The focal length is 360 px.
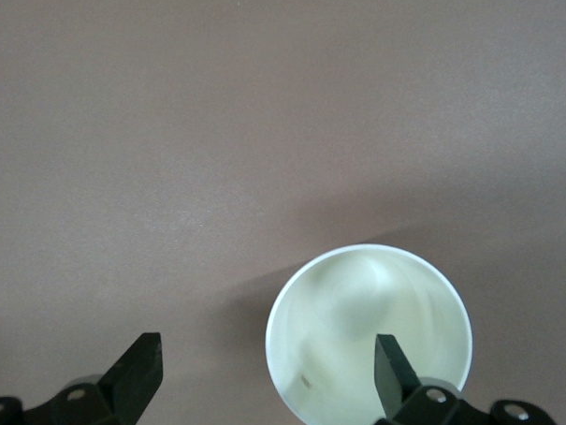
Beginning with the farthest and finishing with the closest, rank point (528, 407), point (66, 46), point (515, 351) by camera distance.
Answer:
point (66, 46) > point (515, 351) > point (528, 407)

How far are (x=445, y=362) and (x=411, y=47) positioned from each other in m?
0.176

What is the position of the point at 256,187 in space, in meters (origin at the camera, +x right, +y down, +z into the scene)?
(-0.016, -0.015, 0.220)

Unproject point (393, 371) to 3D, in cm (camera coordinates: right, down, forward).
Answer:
(3.7, 5.4, 12.1)

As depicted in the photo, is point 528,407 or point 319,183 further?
point 319,183

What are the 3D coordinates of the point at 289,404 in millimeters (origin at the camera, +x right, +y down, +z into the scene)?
(3, 76, 142)

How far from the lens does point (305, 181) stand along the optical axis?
0.219 m

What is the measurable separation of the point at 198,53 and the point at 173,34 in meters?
0.020

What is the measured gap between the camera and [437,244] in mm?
213

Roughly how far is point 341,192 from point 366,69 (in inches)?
2.98

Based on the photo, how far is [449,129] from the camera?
214 millimetres

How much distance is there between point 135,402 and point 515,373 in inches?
8.23

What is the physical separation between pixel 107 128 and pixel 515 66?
0.823 ft

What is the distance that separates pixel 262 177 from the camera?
0.723 ft

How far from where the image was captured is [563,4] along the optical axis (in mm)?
212

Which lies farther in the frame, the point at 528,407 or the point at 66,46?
the point at 66,46

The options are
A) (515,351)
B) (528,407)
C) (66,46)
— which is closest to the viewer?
(528,407)

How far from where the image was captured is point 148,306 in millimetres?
223

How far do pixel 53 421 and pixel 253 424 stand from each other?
0.481 ft

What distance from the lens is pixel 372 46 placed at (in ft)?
0.715

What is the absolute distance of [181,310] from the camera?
22.2 cm

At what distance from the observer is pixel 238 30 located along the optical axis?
22.3 cm
